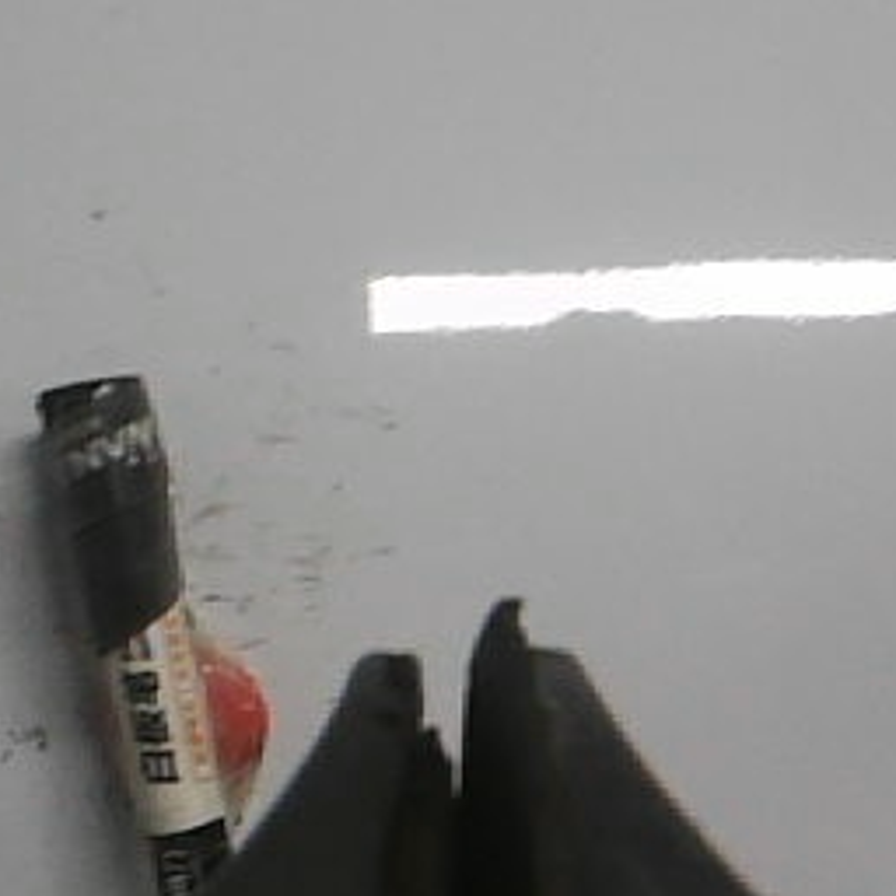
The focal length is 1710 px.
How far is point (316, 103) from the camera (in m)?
0.34
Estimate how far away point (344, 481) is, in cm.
33.4
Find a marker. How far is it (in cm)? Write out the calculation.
Position in the image: (103, 435)
Edge pixels: (96, 656), (195, 633)
Span in the image = √((195 − 96)² + (656 − 633)²) = 102 px
Actual span ≈ 1.8 cm
Distance = focal length × actual span ÷ span in the image = 1710 × 1.8 ÷ 102 = 30.2 cm
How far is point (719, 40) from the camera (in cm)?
34.4
